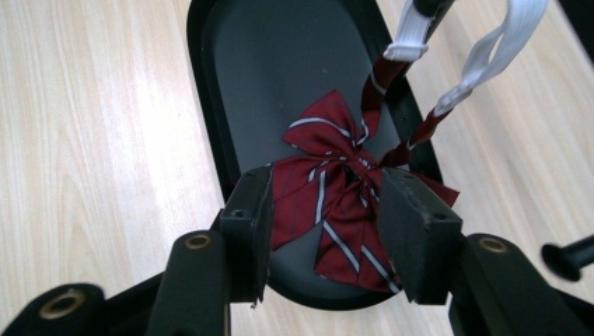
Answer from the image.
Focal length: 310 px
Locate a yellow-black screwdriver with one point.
yellow-black screwdriver not found
Where in the image do you see a dark red striped cloth bow, and how far from the camera (in m)?
(334, 203), 0.235 metres
Let me know the depth of the spot at (322, 273).
0.214 metres
How far is the spot at (477, 114) from me, looking through this camera?
0.258 metres
